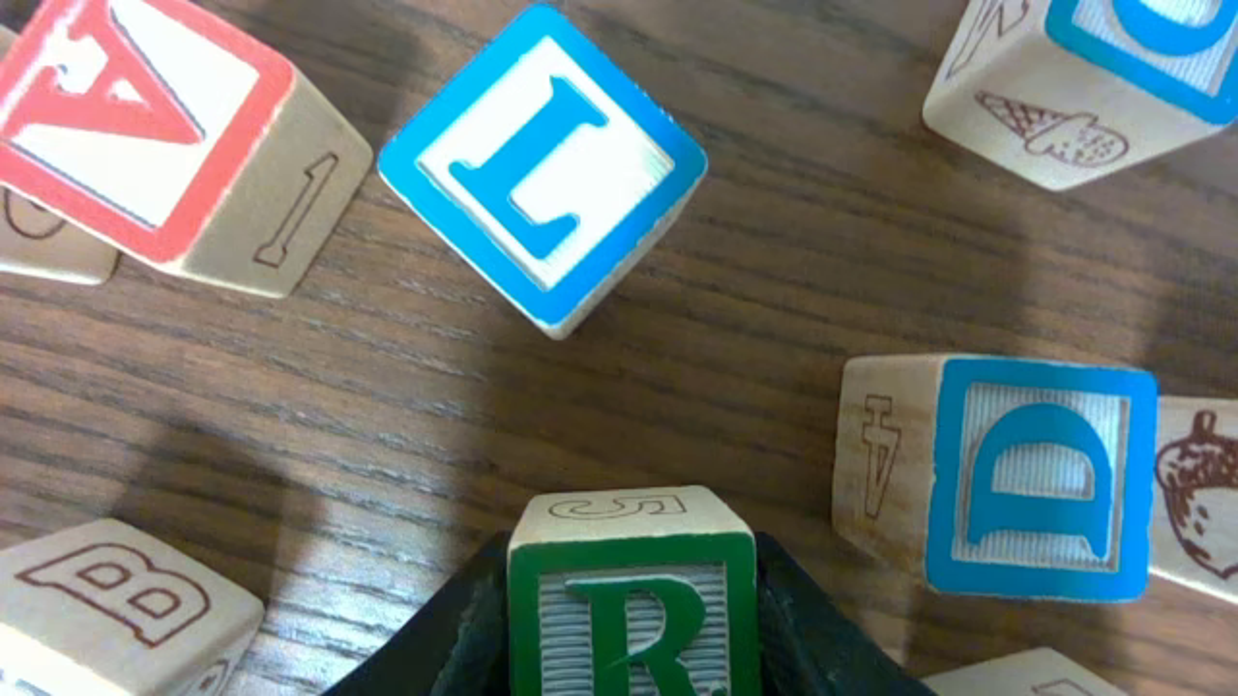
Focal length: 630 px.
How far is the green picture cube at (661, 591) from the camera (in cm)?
7.7
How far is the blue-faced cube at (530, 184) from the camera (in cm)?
7.6
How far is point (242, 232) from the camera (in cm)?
8.0
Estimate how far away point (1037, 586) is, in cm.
7.8
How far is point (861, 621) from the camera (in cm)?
10.7
